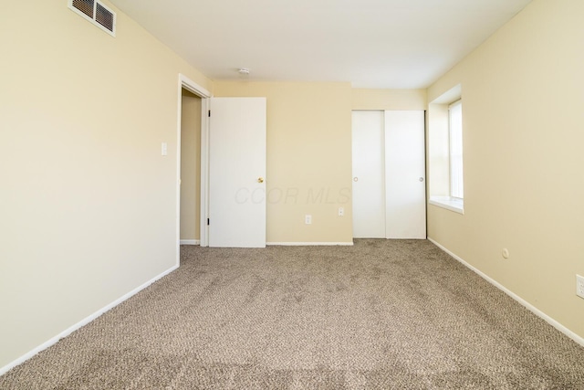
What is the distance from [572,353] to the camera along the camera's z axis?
130 cm

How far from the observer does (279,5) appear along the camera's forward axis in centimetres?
177

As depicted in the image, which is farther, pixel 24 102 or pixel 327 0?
pixel 327 0

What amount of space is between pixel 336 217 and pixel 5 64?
10.3 feet

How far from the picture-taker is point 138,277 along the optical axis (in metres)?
2.04

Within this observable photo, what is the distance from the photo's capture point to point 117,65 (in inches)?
71.2

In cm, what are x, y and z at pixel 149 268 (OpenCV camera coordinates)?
(-127, 65, 218)

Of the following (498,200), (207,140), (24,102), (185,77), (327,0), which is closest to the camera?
(24,102)

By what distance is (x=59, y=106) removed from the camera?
4.65 feet

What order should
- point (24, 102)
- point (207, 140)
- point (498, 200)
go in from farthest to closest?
point (207, 140) > point (498, 200) > point (24, 102)

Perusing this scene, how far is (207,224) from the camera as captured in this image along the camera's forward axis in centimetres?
330

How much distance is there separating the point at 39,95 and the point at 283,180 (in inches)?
96.0

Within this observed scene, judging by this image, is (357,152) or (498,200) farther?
(357,152)

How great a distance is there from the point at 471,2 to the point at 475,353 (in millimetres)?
2239

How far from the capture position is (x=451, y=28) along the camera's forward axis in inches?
80.0

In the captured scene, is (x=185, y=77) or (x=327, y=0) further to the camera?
(x=185, y=77)

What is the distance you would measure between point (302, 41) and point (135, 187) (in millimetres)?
1944

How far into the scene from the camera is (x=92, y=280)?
5.38 ft

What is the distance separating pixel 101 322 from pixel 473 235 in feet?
10.6

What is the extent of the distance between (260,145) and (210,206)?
105 centimetres

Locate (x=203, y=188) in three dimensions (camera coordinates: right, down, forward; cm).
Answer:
(-119, -9, 329)

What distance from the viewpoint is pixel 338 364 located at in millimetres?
1211

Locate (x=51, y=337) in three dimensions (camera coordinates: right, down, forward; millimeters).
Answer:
(-1361, 806, 1385)
